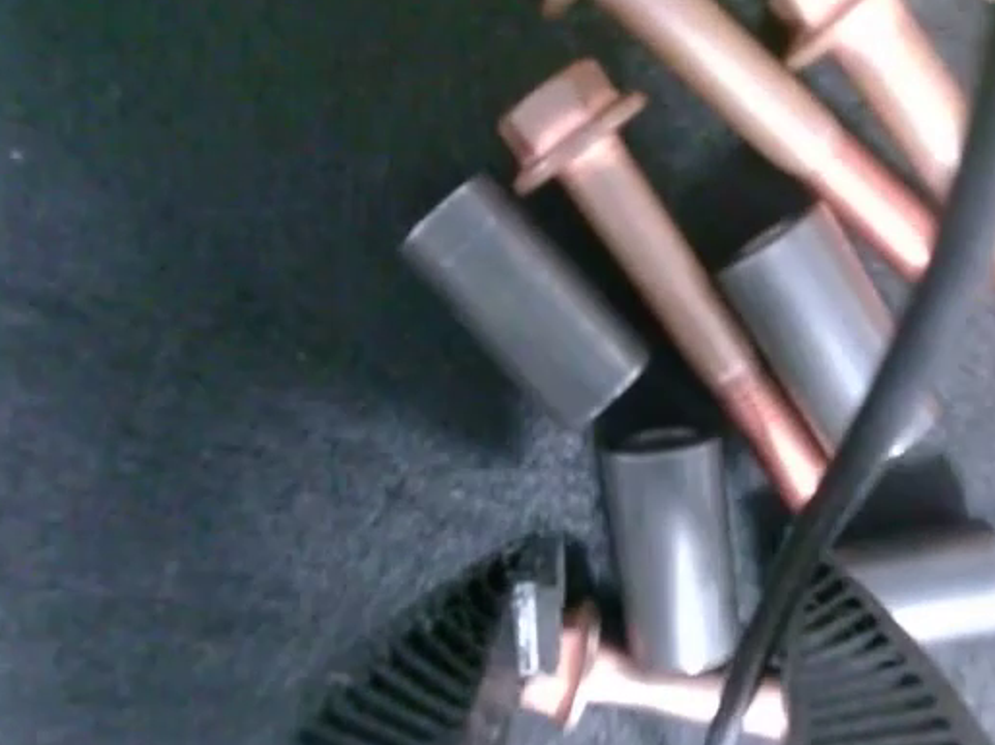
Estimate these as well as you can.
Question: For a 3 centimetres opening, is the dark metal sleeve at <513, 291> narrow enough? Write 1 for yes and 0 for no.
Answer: 1

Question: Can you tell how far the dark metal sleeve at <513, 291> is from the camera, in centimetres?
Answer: 11.6 centimetres.

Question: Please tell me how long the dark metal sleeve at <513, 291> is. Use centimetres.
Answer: 3.4 centimetres.

